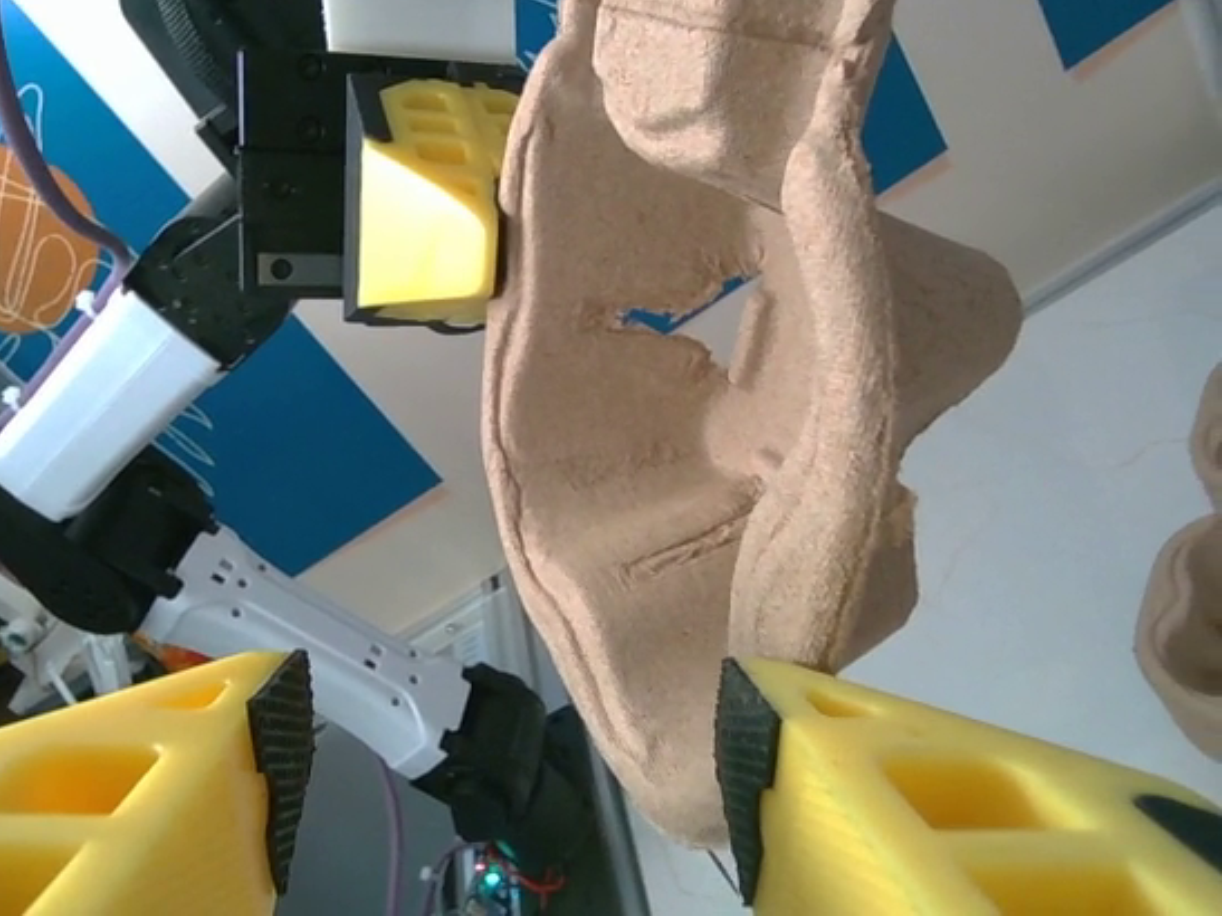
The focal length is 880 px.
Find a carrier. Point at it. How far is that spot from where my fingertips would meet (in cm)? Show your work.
Where the fingertips would meet: at (515, 693), depth ≈ 9.4 cm
Carrier: at (731, 405), depth ≈ 16.1 cm
Ahead = object depth - fingertip depth = 16.1 - 9.4 = 6.7 cm
Right of the fingertips ≈ 4.1 cm
Down from the fingertips ≈ -2.9 cm
Distance = sqrt(ahead^2 + right^2 + down^2) = sqrt(6.7^2 + 4.1^2 + (-2.9)^2) = 8.4 cm
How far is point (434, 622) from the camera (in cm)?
89.6
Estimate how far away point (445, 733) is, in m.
0.528
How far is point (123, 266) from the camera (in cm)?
36.2
